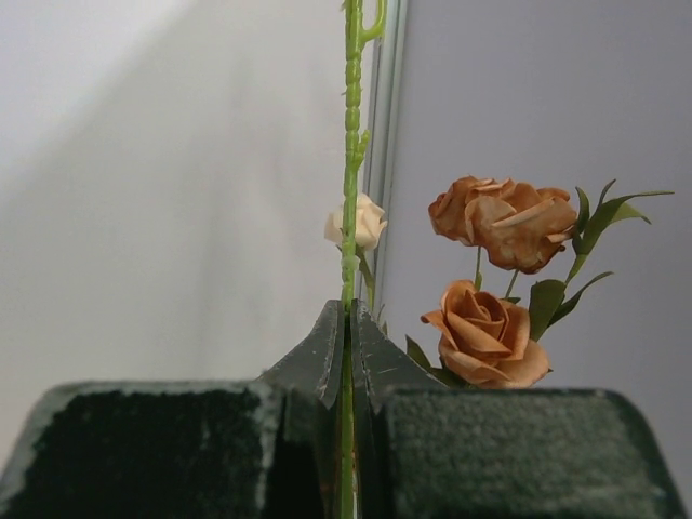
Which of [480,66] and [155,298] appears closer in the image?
[480,66]

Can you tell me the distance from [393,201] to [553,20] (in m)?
0.296

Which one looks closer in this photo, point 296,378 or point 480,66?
point 296,378

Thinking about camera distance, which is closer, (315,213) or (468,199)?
(468,199)

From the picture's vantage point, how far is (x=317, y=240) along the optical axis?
0.616m

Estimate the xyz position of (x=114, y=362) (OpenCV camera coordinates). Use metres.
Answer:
(-0.312, 0.132, 0.552)

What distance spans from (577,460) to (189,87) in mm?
574

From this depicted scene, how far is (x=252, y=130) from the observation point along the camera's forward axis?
55.0cm

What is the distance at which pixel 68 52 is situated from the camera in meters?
0.460

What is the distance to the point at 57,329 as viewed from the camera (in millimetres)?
519

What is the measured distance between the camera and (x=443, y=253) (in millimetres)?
503

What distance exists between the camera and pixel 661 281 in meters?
0.304

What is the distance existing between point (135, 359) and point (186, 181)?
0.247m

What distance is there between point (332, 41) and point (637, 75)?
37.1cm

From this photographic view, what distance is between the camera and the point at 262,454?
3.1cm

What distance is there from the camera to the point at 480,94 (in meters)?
0.478

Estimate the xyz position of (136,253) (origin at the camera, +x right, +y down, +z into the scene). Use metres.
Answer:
(-0.271, -0.012, 0.532)
